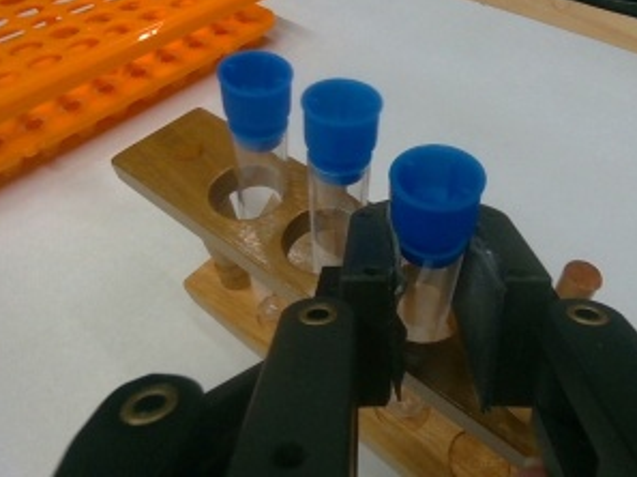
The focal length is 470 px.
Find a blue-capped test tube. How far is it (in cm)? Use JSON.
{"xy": [254, 71], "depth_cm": 10.6}
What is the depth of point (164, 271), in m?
0.220
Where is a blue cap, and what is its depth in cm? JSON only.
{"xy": [438, 177], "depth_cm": 8.0}
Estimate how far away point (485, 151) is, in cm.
27.1
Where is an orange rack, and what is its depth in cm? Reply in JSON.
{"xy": [56, 54], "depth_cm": 25.9}
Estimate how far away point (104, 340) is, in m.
0.197
